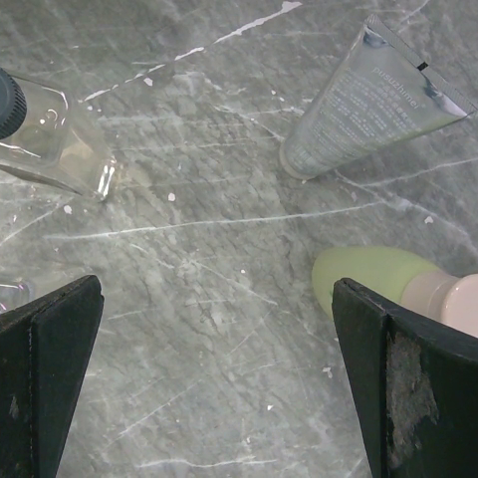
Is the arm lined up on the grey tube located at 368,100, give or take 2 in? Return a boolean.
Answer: false
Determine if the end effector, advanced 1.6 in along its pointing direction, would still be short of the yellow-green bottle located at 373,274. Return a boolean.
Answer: true
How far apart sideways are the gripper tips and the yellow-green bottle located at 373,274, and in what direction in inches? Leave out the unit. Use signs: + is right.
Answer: +4.1
